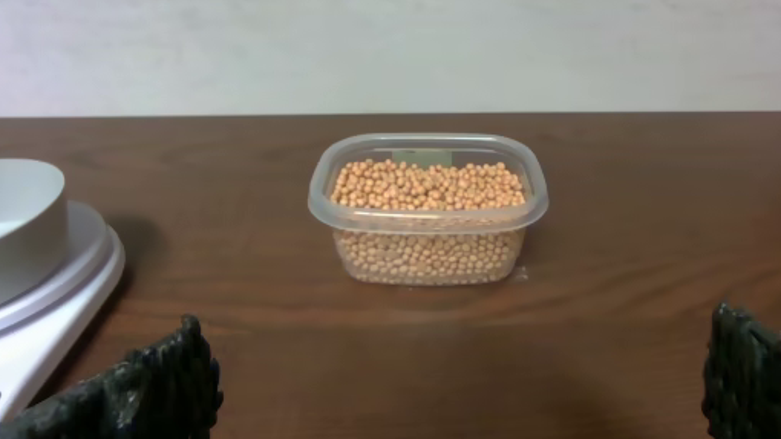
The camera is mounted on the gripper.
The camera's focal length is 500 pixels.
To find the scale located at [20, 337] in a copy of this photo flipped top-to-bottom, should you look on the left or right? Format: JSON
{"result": "left"}
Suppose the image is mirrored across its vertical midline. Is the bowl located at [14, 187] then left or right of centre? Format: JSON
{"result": "right"}
